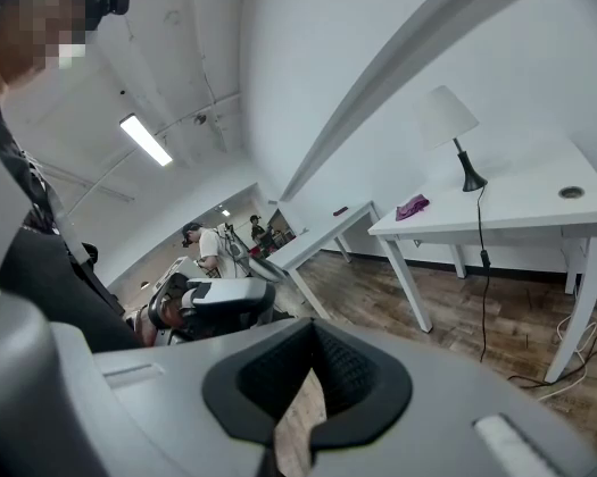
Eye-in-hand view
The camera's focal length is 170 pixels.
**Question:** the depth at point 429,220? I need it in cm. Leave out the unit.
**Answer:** 44.8

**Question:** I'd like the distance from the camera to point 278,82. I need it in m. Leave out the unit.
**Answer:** 1.249

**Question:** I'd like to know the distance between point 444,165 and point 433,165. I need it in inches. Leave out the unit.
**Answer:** 2.5

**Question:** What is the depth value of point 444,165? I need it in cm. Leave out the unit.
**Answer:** 70.4

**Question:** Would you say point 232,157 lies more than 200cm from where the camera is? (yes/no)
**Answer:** yes

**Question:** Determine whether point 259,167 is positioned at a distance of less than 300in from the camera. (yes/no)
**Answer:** yes

